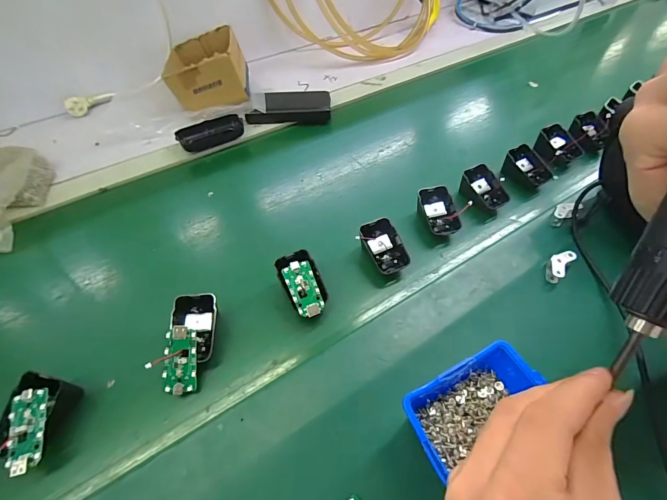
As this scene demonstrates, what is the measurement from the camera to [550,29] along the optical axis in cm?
85.5

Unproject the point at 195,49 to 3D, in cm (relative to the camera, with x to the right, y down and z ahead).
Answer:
(-27.4, -39.8, 64.9)

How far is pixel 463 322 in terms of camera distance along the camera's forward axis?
1.199ft

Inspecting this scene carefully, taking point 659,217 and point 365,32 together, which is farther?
point 365,32

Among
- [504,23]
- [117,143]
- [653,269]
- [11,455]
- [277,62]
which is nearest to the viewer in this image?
[653,269]

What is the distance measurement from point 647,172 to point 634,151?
1.2 cm

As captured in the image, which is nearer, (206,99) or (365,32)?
(206,99)

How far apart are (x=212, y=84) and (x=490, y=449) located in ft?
2.111

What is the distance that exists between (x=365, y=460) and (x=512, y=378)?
148 millimetres

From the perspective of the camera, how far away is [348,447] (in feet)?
0.959

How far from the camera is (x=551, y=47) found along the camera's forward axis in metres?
0.817

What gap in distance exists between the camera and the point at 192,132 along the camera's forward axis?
562mm

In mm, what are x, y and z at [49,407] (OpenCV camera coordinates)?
(-252, 140, 290)

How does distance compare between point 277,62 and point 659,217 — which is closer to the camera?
point 659,217

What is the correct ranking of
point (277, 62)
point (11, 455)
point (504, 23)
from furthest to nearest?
1. point (504, 23)
2. point (277, 62)
3. point (11, 455)

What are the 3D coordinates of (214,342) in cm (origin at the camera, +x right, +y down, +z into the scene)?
(-13.1, 10.2, 35.9)

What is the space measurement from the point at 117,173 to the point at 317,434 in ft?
1.616

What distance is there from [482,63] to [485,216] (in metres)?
0.487

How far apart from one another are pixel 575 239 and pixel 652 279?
0.347 m

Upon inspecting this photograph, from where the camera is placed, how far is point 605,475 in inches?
5.57

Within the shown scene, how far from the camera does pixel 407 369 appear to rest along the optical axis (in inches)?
13.09

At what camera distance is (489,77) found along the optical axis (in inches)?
28.18

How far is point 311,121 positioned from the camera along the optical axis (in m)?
0.609
